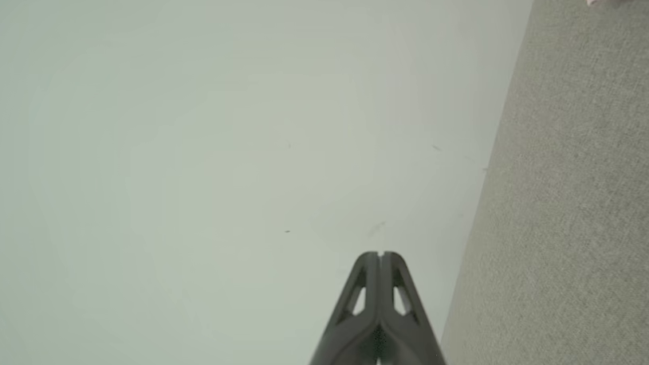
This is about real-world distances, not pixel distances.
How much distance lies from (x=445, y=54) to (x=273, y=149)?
21.6cm

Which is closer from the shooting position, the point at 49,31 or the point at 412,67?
the point at 412,67

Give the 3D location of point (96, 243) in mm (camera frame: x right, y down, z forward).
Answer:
(-290, 79, 539)

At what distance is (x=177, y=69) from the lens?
46.6 centimetres

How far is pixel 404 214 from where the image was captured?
46.5 cm

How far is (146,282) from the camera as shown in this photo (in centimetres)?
54.1

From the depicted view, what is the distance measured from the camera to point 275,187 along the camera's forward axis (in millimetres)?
477

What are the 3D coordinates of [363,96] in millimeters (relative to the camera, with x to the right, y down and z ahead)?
(43, -93, 430)

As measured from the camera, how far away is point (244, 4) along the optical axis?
17.23 inches

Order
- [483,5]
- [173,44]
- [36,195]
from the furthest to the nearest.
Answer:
[36,195] > [173,44] > [483,5]

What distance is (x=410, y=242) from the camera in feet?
1.560

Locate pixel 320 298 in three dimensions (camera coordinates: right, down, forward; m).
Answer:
(-0.005, 0.153, 0.515)

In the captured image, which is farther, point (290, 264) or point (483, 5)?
point (290, 264)

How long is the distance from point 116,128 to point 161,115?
2.44 inches

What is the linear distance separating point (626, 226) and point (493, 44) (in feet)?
1.001

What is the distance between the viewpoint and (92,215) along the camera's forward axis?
532 millimetres

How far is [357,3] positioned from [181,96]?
0.220 metres

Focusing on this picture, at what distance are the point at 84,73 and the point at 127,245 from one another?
0.210 metres

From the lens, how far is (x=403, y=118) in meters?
0.429

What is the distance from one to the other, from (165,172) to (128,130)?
0.208ft

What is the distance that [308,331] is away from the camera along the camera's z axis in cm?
53.2

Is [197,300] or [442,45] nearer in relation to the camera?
[442,45]

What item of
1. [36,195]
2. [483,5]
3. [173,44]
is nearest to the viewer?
[483,5]
